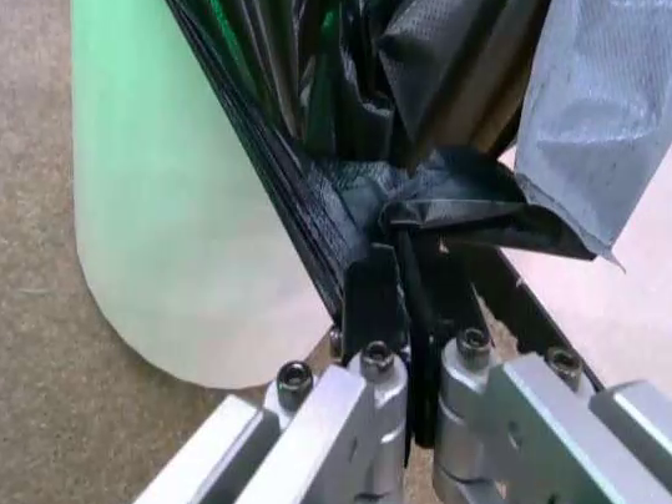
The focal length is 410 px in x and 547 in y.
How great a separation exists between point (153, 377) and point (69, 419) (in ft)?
0.167

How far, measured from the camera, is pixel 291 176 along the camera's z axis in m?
0.131

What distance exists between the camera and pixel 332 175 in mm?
132

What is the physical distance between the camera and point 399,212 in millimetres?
128

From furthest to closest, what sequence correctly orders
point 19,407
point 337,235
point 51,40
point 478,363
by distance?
point 51,40
point 19,407
point 337,235
point 478,363

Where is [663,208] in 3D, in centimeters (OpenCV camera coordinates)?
(30.9, -3.0, 36.5)

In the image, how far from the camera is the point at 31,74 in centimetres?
34.4

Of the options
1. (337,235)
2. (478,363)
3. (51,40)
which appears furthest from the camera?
(51,40)

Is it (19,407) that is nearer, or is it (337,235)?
(337,235)

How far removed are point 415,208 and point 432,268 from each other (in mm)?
19

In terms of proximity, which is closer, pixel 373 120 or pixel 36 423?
pixel 373 120

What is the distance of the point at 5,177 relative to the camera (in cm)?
30.4

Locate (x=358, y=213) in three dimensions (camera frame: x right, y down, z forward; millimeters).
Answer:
(7, -9, 129)

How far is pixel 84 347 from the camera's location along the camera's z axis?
27.9 centimetres

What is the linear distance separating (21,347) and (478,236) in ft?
0.937

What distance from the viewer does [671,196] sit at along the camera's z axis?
1.181ft

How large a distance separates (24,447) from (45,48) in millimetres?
258

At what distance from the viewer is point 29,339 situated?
26.7cm

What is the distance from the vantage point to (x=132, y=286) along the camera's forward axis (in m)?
0.247

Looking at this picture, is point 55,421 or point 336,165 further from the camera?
point 55,421

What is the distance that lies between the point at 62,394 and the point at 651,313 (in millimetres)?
509

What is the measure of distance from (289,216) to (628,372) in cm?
44.9

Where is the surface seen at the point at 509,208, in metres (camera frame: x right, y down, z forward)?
(0.055, -0.010, 0.126)
